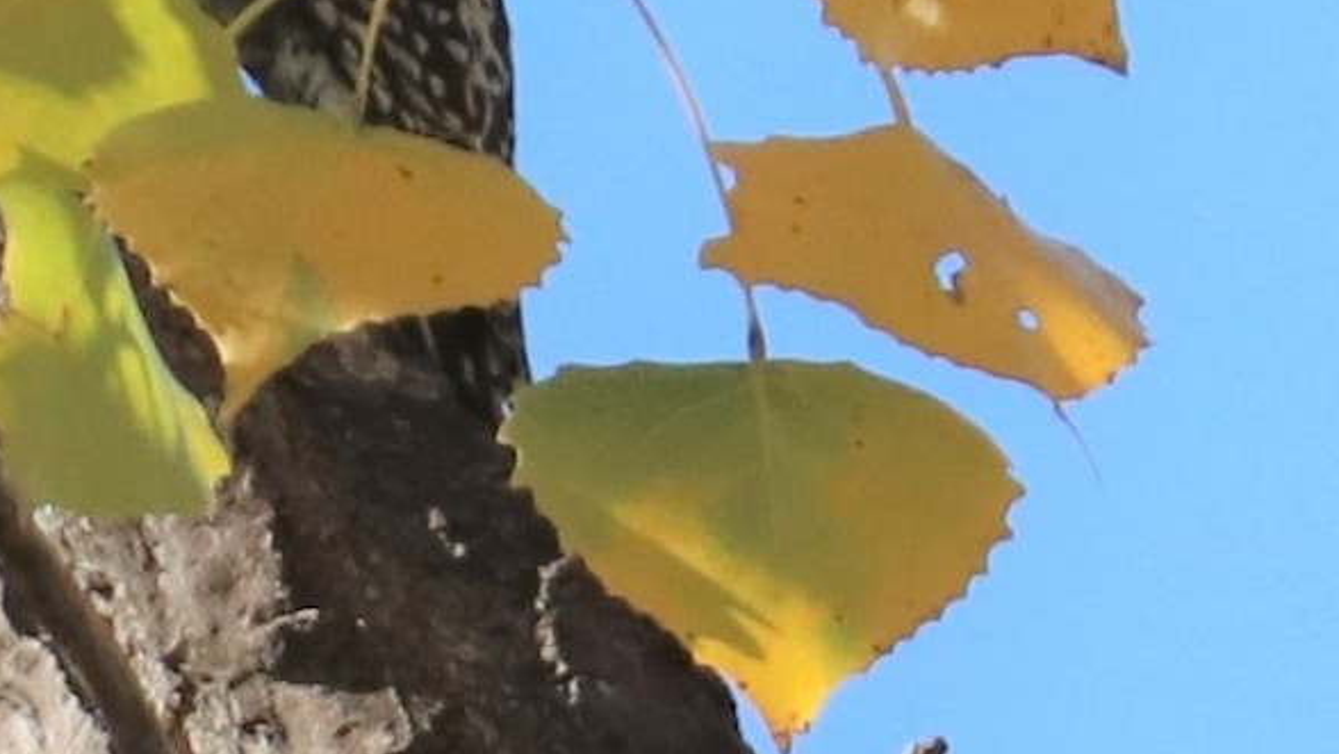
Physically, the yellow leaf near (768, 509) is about 9.0 centimeters in length.
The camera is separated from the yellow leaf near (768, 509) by 99.2 centimeters.
